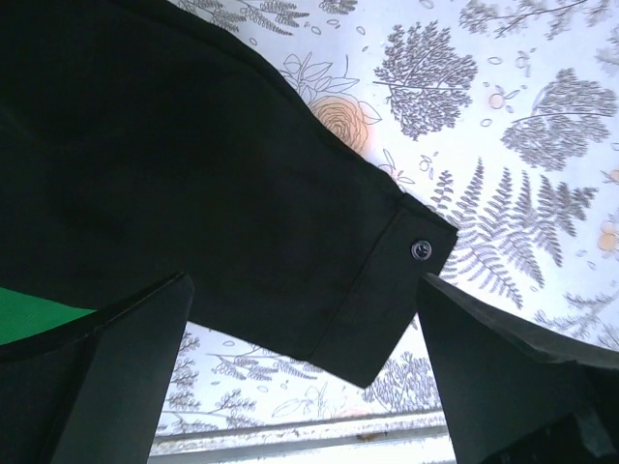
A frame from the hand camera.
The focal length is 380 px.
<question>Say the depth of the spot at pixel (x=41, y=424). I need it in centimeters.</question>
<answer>6.8</answer>
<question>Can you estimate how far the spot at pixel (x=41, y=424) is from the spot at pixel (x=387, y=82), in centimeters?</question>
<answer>21.0</answer>
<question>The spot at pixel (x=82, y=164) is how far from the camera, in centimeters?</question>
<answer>19.5</answer>
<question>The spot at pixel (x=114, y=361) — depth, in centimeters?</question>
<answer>9.4</answer>
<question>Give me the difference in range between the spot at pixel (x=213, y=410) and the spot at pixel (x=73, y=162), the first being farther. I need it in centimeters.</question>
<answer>3.8</answer>
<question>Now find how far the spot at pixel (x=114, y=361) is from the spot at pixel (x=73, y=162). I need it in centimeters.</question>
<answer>14.4</answer>
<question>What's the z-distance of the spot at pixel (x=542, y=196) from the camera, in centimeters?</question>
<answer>23.3</answer>
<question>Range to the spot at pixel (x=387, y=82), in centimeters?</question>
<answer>21.1</answer>
